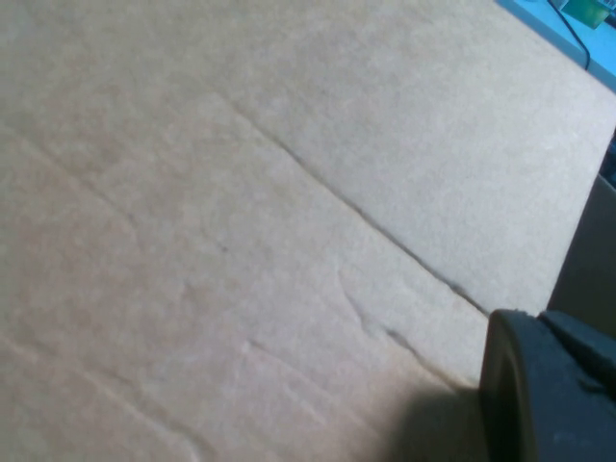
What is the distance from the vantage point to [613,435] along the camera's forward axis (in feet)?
0.242

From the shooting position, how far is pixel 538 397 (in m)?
0.083

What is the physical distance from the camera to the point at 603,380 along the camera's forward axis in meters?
0.089

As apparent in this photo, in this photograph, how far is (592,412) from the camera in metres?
0.080

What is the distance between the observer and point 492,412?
0.352 feet

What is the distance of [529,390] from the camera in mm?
84
